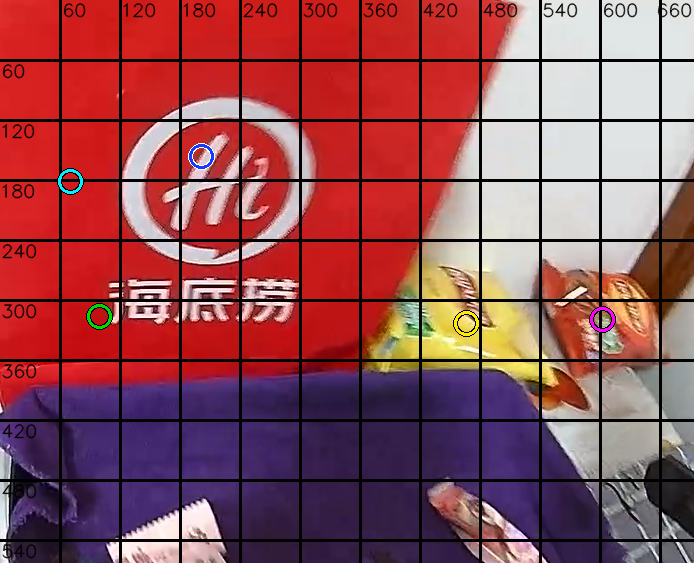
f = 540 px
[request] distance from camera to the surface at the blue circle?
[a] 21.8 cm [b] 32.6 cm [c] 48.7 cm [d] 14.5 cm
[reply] [a] 21.8 cm
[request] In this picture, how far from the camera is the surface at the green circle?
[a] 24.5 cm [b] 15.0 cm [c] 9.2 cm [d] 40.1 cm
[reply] [a] 24.5 cm
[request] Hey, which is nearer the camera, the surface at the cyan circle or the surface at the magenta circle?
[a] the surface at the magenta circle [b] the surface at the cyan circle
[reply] [b] the surface at the cyan circle
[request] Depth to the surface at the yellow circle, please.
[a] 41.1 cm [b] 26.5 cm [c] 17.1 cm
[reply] [a] 41.1 cm
